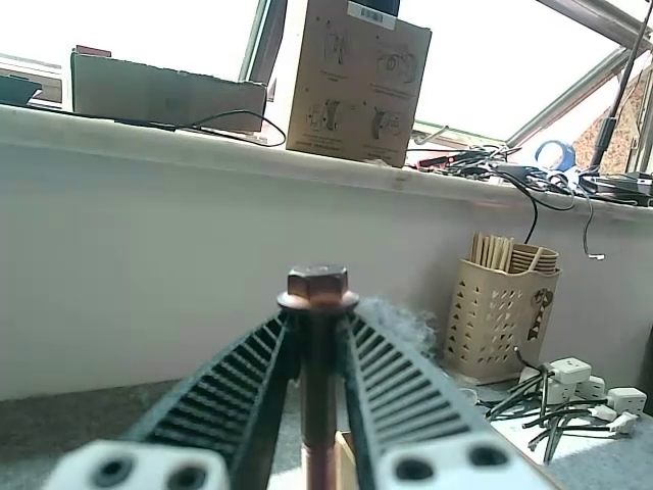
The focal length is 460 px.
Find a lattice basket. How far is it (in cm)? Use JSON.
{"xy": [500, 313], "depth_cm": 61.7}
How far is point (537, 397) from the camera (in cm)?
59.7
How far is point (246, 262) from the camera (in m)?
0.522
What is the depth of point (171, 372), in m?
0.512
